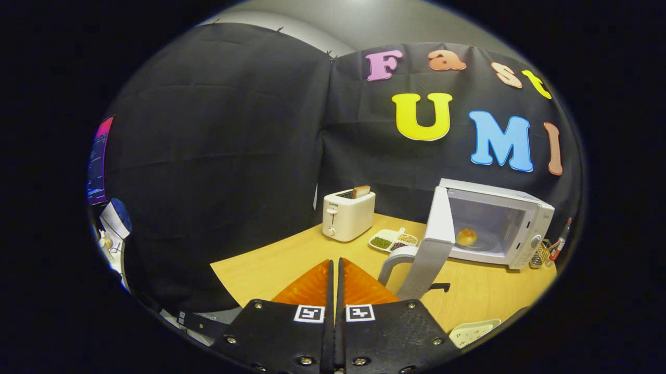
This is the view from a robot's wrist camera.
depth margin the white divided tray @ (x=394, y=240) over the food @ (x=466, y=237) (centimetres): 15.7
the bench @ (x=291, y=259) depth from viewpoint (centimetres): 43.3
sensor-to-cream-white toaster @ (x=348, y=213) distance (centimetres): 50.4
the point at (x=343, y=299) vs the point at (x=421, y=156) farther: point at (x=421, y=156)
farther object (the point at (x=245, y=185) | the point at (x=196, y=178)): point at (x=245, y=185)
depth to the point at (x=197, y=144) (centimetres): 43.9
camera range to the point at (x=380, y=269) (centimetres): 39.7
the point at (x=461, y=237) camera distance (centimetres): 39.9
